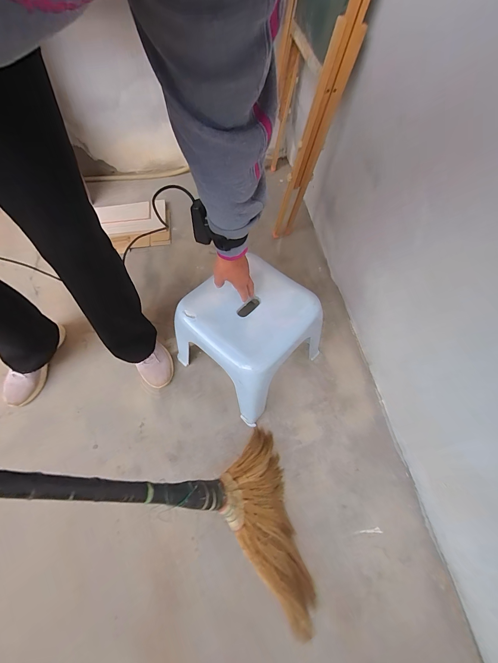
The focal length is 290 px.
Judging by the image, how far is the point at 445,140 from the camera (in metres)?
0.477

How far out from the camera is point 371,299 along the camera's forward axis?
79.8cm

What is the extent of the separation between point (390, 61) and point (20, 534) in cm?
132.3

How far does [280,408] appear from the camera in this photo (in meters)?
0.811

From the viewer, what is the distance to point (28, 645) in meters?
0.588

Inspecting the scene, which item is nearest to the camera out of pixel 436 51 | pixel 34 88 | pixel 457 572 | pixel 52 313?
pixel 34 88

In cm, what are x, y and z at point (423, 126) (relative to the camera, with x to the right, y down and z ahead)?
(32.2, -38.0, 53.8)

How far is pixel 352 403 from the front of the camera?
81.8 centimetres

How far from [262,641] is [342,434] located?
0.460 metres

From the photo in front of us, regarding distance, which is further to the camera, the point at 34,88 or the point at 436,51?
the point at 436,51

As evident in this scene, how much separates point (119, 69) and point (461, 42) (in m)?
1.050

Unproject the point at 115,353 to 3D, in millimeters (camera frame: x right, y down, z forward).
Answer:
(-355, 59, 776)

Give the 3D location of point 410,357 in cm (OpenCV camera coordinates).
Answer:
(37.1, 6.0, 66.9)

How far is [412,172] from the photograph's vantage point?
0.575 meters

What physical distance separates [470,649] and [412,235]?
0.829 metres

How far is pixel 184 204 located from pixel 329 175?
0.552m

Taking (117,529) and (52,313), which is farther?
(52,313)

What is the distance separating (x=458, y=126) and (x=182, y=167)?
1.119m

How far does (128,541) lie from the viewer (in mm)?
662

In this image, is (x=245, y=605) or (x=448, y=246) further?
(x=245, y=605)

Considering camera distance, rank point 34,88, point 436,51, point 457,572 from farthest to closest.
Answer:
point 457,572 → point 436,51 → point 34,88

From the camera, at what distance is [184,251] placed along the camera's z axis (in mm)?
1124

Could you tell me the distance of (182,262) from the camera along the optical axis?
3.600 feet
